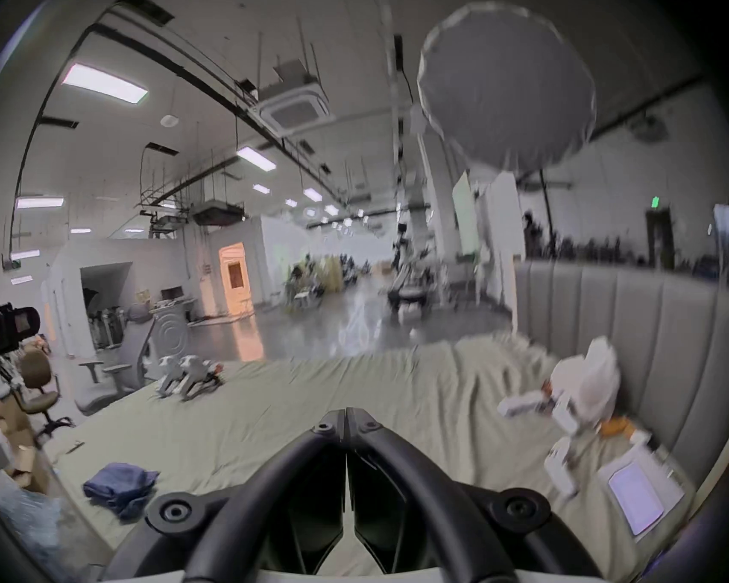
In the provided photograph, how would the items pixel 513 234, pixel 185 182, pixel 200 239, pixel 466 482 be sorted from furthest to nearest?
pixel 200 239 > pixel 185 182 > pixel 513 234 > pixel 466 482

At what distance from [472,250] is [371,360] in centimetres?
341.8

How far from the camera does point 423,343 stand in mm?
2574

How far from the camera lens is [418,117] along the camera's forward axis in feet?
12.080

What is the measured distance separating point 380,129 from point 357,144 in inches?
40.54

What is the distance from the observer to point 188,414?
675 mm

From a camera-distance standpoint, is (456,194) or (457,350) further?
(456,194)

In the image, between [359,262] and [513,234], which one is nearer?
[513,234]

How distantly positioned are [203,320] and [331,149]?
22.645 ft

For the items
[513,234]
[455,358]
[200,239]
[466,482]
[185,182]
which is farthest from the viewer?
[200,239]

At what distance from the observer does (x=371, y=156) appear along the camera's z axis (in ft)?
25.081

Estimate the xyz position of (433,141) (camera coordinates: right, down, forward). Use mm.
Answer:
(1843, -3928, 5461)

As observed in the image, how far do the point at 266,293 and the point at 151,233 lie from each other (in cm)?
448.6

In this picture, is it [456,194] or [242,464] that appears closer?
[242,464]

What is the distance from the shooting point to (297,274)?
22.053 feet

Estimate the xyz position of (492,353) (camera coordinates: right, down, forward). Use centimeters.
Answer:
(52.7, 24.5, 88.6)

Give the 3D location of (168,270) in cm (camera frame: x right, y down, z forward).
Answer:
(-616.0, -77.3, 602.8)

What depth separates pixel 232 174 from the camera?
6634 mm

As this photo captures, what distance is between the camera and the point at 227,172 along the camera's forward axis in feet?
21.271

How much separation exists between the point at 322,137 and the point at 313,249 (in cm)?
365.2

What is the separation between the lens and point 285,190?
7.601 m

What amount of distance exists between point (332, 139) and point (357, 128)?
89.9 centimetres

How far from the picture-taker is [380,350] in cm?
260.2
